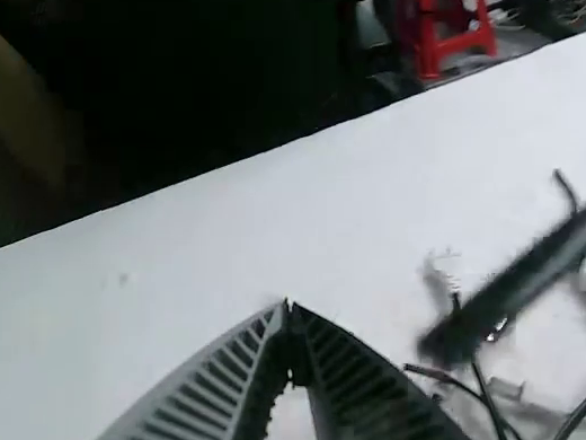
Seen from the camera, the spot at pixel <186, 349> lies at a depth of 36.8 cm.
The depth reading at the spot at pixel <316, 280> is 38.1 cm.
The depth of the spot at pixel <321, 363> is 10.7 cm.
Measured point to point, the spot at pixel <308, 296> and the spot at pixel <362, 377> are 27.1 cm apart.
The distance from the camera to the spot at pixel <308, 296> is 37.1 cm.
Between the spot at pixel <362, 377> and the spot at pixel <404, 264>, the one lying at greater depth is the spot at pixel <404, 264>.
